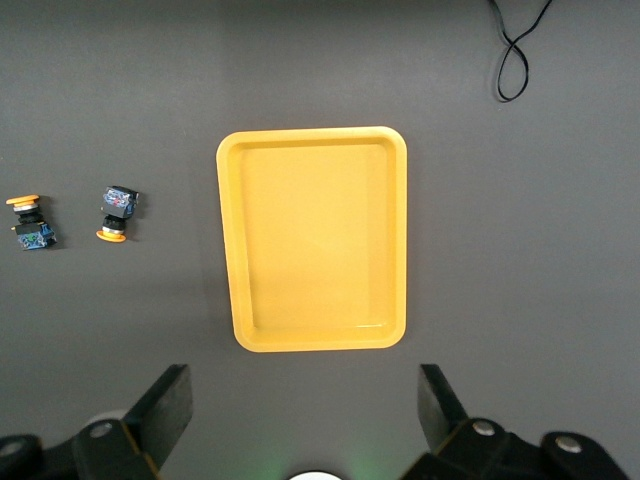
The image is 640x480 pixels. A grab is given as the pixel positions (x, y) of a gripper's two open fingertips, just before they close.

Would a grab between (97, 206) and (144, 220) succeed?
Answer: Yes

